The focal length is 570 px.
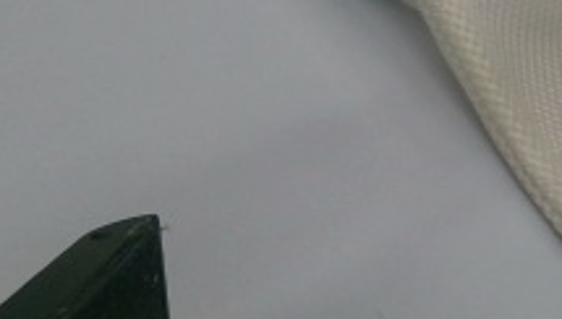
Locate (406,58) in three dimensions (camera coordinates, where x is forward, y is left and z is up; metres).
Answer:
(0.244, -0.054, 0.043)

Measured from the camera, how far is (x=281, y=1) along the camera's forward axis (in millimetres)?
269

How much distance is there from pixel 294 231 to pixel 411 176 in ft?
0.161

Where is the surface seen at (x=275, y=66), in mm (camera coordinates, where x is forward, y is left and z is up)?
(241, 2, 38)

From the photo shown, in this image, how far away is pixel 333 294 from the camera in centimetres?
17.5

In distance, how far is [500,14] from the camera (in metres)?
0.248

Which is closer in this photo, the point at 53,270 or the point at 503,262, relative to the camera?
the point at 53,270

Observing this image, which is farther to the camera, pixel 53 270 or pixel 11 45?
pixel 11 45

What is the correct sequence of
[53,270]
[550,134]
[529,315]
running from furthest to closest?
[550,134]
[529,315]
[53,270]

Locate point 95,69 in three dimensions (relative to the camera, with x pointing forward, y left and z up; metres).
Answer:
(0.241, 0.074, 0.036)

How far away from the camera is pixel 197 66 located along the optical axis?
24.2 centimetres

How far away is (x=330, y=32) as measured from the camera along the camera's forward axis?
10.07 inches

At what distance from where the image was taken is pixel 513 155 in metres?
0.205

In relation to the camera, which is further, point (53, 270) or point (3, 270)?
point (3, 270)

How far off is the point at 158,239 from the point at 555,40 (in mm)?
216

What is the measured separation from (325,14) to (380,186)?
3.90 inches

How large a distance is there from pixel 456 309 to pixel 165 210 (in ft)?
0.332

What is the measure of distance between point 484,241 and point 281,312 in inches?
2.90

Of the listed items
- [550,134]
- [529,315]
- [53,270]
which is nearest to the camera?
[53,270]

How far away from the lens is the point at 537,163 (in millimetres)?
200

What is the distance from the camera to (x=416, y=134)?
0.712 ft

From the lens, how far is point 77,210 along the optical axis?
0.197m

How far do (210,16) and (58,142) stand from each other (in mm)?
89
